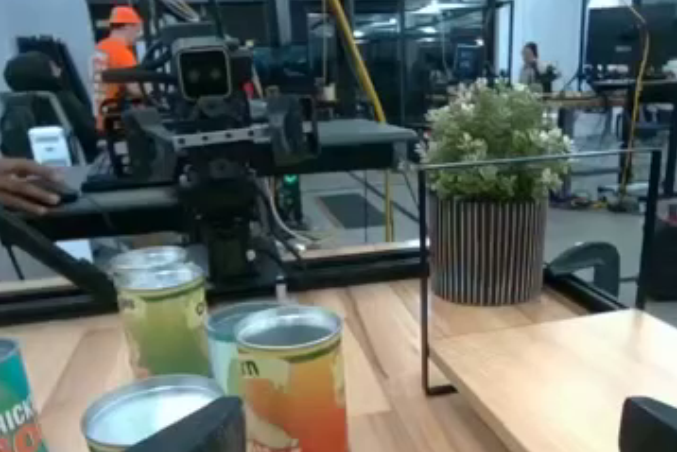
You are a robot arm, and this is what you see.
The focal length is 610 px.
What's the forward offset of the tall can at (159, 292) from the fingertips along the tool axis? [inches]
Approx. 13.5 inches.
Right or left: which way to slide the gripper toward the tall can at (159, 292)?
Left.
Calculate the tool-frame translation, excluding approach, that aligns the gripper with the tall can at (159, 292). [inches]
Left 7.2 inches and down 3.6 inches.
